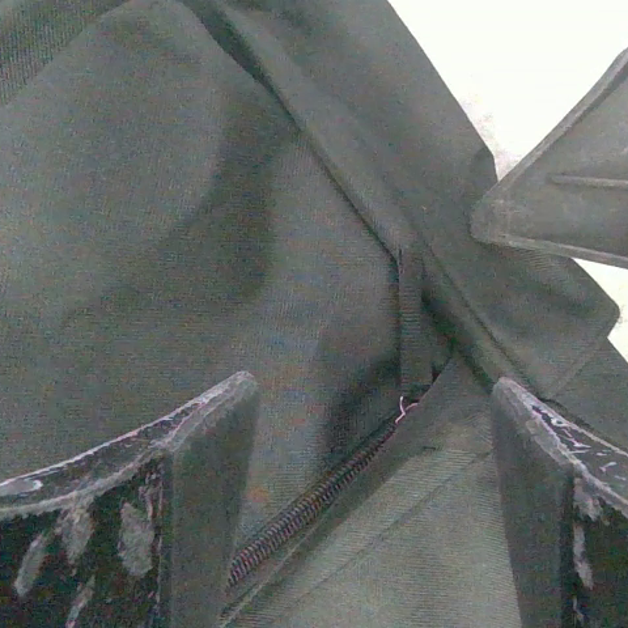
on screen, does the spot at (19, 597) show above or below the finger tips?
below

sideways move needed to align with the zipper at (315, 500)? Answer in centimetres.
left by 1.9

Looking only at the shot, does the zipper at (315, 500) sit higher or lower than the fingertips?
lower

